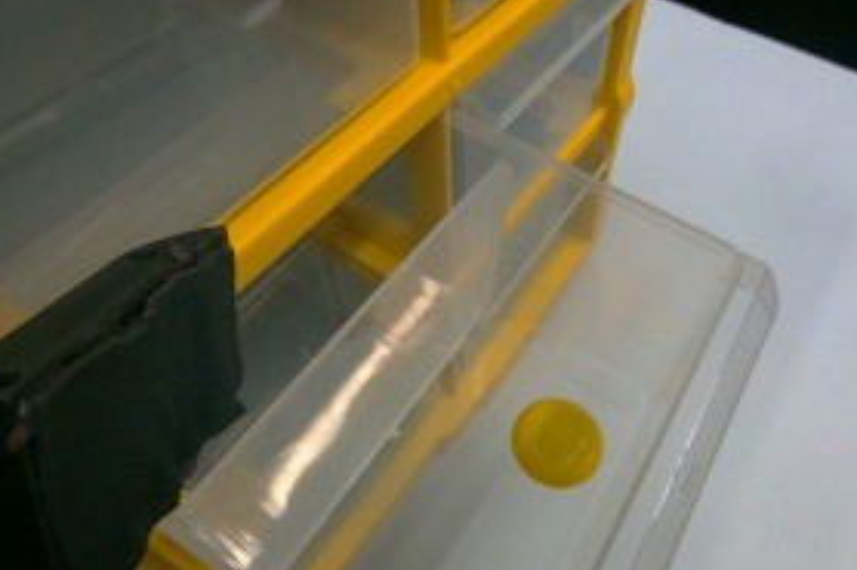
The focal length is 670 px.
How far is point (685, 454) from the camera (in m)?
0.129
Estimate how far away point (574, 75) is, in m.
0.270
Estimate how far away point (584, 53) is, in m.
0.268
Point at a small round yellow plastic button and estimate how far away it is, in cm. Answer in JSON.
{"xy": [556, 442], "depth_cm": 20.5}
